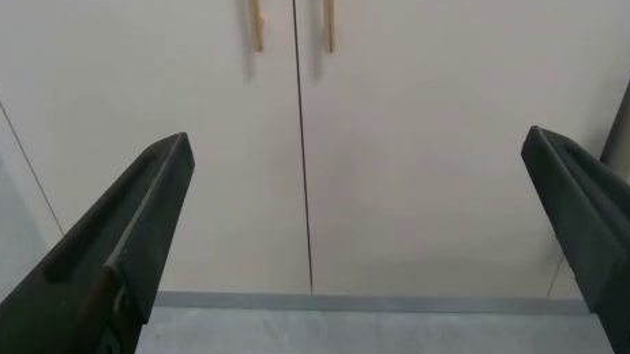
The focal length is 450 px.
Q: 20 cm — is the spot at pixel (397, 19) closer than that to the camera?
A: no
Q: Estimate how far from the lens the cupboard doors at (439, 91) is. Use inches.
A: roughly 20.3 in
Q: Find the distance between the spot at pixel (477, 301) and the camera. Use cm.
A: roughly 76.5 cm
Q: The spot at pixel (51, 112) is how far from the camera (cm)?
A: roughly 56.2 cm
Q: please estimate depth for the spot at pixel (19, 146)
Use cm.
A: roughly 59.6 cm
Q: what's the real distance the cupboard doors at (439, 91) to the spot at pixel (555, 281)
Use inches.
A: roughly 15.4 in
